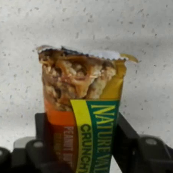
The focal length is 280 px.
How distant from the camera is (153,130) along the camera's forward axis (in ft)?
1.01

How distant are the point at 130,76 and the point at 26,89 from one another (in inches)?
3.77

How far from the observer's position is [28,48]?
0.23 meters

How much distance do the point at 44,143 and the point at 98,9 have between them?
137mm

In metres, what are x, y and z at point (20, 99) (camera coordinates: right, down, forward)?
(-0.061, 0.012, 0.253)

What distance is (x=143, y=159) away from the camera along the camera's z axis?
0.380 feet

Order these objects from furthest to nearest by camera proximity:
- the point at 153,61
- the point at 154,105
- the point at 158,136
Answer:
the point at 158,136
the point at 154,105
the point at 153,61

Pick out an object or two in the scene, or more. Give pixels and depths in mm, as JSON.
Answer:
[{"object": "Nature Valley Crunchy bar", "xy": [82, 81], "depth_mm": 136}]

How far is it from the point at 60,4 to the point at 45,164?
148mm

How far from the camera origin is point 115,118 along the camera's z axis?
5.81 inches

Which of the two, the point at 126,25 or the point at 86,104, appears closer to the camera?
the point at 86,104

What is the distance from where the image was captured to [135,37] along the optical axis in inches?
9.74

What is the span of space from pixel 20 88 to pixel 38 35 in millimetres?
53

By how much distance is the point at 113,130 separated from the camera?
0.15 m

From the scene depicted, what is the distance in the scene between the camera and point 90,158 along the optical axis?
0.15 m

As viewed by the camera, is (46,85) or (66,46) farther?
(66,46)

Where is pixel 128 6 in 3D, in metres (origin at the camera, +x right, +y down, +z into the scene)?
(0.032, -0.062, 0.232)

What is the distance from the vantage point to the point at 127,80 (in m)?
0.27
